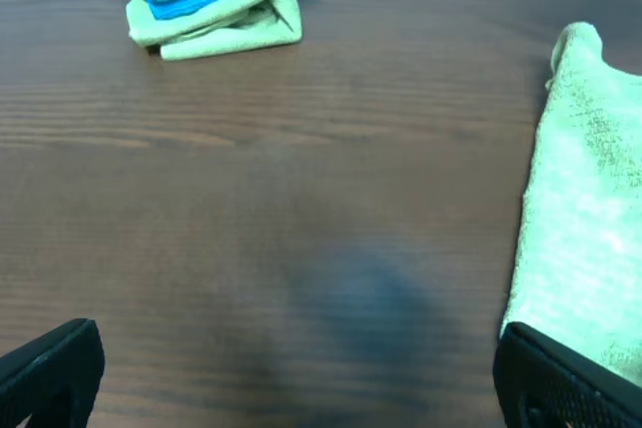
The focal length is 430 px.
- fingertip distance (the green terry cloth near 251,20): 35.3 centimetres
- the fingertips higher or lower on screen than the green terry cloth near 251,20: lower
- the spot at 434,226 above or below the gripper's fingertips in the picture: above
